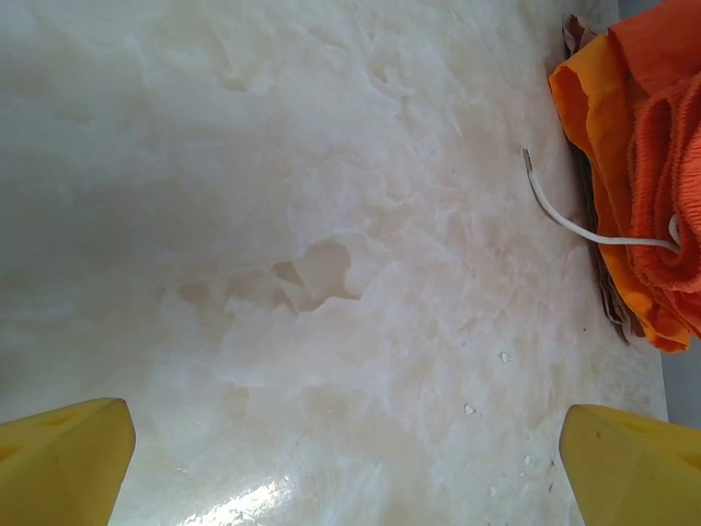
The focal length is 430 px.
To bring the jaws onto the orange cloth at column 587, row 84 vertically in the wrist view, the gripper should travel 5.2cm up.
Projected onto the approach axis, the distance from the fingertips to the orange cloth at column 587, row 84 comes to 31.0cm.
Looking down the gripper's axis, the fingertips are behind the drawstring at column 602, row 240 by 26.3cm.
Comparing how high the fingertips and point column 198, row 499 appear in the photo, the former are higher.
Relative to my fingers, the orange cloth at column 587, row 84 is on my right.
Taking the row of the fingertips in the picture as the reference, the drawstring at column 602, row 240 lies above it.
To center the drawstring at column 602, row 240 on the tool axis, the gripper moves 21.4cm right and 6.5cm down.
